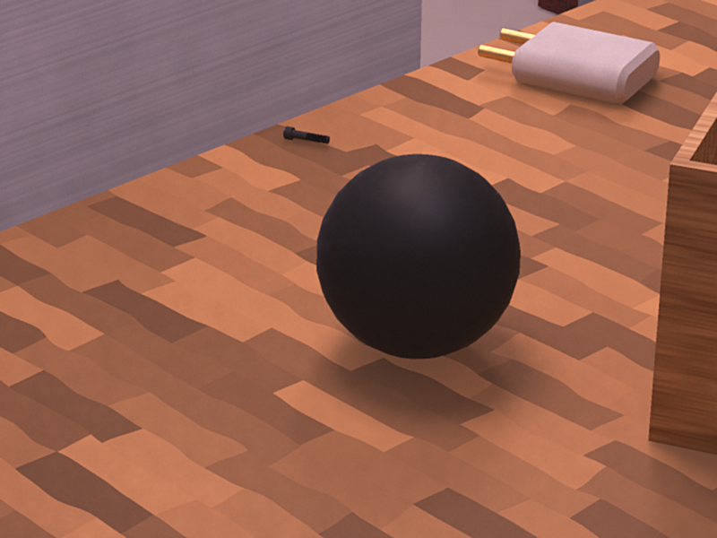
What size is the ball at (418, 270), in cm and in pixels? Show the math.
True size ≈ 5.9 cm
Edges: (418, 154), (418, 359)
Apparent size = 359 - 154 = 205 px
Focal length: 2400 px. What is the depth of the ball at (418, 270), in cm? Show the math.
Distance from the camera = focal length × true size / apparent size = 2400 × 5.9 / 205 = 69.1 cm
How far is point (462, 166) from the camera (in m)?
0.699
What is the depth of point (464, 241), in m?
0.679
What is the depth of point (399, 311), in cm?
68.2
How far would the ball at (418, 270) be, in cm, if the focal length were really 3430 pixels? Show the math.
Distance from the camera = focal length × true size / apparent size = 3430 × 5.9 / 205 = 98.7 cm
